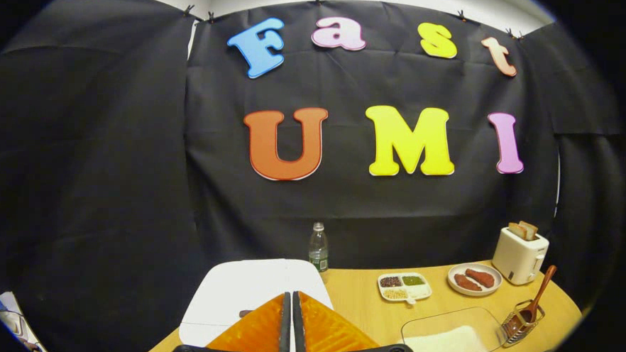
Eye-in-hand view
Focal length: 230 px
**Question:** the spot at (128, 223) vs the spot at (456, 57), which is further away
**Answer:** the spot at (456, 57)

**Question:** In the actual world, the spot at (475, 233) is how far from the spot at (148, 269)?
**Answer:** 1308 mm

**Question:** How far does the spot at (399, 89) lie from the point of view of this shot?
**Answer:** 783 mm

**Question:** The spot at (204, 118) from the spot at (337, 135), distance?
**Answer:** 546 mm

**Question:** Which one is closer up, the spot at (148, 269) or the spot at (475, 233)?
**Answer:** the spot at (148, 269)

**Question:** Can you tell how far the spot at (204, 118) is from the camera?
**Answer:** 838 mm

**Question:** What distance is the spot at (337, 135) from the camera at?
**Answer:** 825 mm

